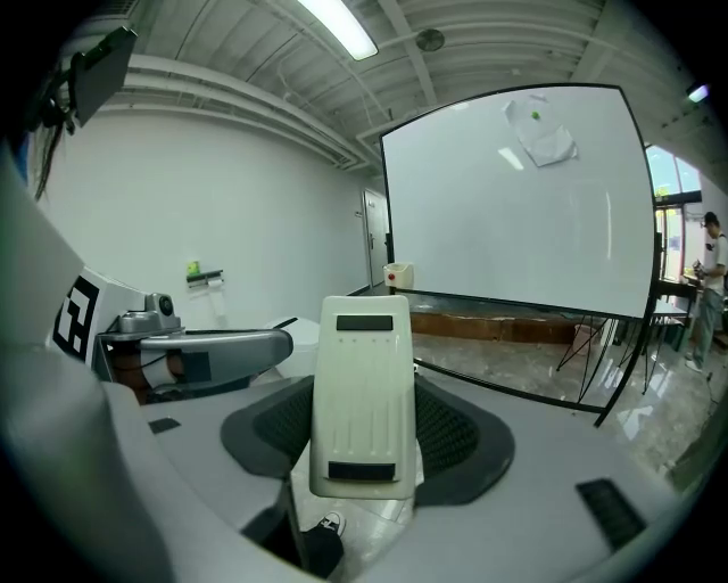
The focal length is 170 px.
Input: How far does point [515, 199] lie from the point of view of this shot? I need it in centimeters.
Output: Looks like 47.2 centimeters.
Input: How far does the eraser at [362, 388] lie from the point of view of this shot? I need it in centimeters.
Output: Looks like 7.7 centimeters.
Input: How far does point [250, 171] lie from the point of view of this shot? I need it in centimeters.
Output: Looks like 137.4 centimeters.
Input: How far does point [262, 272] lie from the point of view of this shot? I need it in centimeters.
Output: Looks like 160.7 centimeters.
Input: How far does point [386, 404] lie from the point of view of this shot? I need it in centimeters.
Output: Looks like 7.5 centimeters.
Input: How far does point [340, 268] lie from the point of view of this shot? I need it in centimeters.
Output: Looks like 269.6 centimeters.
